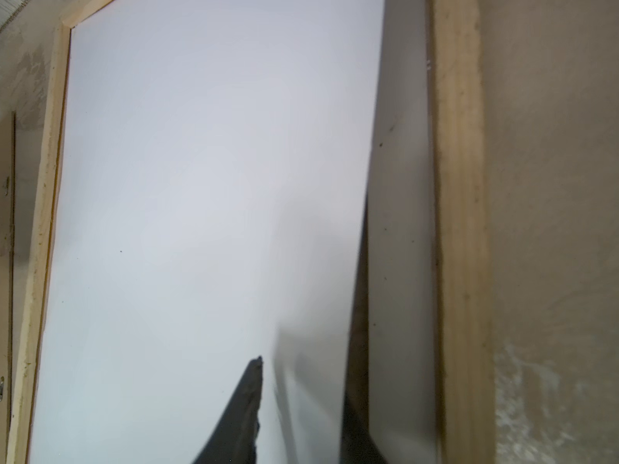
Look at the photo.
Depth check: which is nearer the camera, pixel (118,56) or pixel (165,377)?
pixel (165,377)
Checking: how far is pixel (444,141) from my camera right now, in meters?
0.102
Can you tell me which is farther away, pixel (101,312) or pixel (208,107)?
pixel (101,312)
